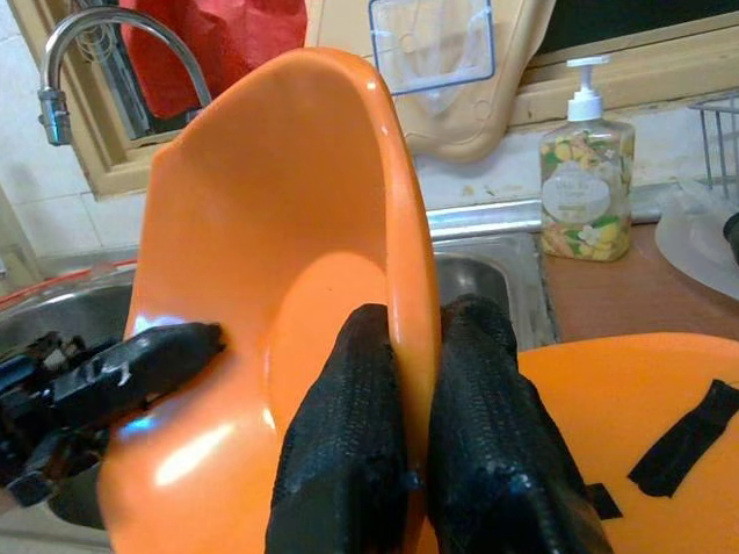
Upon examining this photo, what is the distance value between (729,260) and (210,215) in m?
0.37

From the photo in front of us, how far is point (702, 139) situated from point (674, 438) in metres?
0.39

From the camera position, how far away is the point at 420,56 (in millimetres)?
492

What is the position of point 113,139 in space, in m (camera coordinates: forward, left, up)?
(0.743, 0.411, 0.219)

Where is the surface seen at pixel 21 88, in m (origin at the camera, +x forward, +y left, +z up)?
(0.710, 0.531, 0.287)

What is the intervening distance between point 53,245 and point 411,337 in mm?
936

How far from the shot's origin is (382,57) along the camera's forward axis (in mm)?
498

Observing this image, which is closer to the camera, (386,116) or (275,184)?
(386,116)

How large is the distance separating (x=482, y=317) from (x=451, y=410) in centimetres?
2.5

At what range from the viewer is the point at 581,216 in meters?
0.43

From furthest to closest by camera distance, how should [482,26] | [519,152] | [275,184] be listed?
[519,152] > [482,26] > [275,184]

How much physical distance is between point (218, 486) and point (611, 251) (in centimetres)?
38.3

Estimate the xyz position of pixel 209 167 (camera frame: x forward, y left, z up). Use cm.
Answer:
(20.8, 7.2, 4.9)

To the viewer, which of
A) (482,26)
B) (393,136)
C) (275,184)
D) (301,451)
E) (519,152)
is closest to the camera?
(301,451)

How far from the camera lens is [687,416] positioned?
0.24m

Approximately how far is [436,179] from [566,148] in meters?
0.19

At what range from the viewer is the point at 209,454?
21.6 centimetres

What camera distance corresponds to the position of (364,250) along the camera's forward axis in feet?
0.57

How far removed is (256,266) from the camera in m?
0.23

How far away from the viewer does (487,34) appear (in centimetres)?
46.9

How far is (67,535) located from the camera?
0.26 metres

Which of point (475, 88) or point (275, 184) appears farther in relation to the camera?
point (475, 88)

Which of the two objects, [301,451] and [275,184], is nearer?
[301,451]
